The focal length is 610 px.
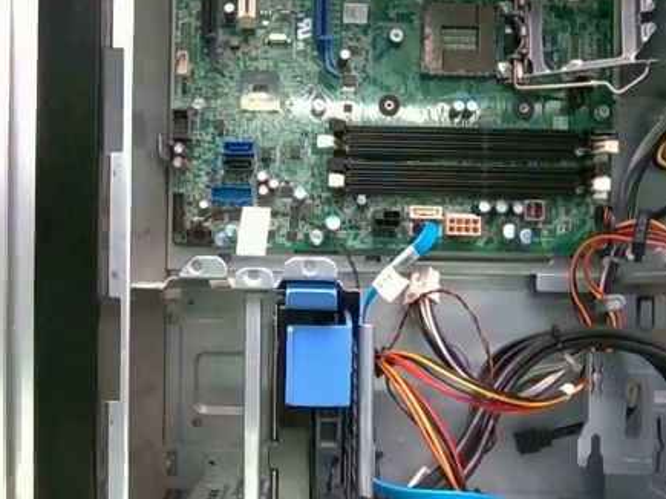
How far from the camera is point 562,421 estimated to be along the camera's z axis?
1.139 ft

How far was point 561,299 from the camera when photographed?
349 mm

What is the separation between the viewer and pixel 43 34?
179mm

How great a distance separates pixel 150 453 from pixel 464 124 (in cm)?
24.2

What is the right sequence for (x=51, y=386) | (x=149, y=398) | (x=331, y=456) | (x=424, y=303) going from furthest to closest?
(x=424, y=303)
(x=149, y=398)
(x=331, y=456)
(x=51, y=386)

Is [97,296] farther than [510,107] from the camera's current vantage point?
No

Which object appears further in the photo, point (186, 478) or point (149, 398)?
point (186, 478)

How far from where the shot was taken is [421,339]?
0.343 metres

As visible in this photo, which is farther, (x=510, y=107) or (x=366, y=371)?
(x=510, y=107)

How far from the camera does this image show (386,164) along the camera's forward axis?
13.10 inches

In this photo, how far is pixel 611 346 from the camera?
11.14 inches

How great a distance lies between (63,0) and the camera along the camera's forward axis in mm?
179

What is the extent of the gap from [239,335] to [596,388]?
189 mm

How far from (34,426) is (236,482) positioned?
0.597ft

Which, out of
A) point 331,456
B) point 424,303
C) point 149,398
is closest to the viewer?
point 331,456

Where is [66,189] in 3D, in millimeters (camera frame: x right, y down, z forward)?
(-79, -18, 177)

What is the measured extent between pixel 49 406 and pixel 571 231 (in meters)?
0.280

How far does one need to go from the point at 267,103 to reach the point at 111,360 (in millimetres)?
196

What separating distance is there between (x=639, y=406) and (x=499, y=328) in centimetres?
8.2

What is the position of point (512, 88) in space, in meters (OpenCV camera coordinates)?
(0.099, -0.089, 0.344)

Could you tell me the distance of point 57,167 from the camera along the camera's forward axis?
0.177 metres

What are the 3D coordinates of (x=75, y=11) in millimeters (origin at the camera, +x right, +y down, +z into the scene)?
(-76, -70, 179)

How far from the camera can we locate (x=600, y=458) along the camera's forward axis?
0.966 feet
